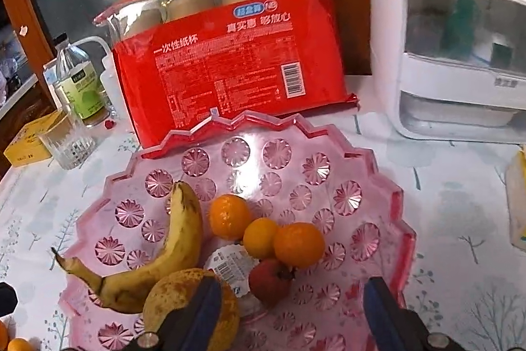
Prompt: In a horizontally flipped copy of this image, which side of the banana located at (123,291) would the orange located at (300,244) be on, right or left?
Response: left

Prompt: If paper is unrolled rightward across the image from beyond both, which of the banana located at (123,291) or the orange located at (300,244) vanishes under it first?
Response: the banana

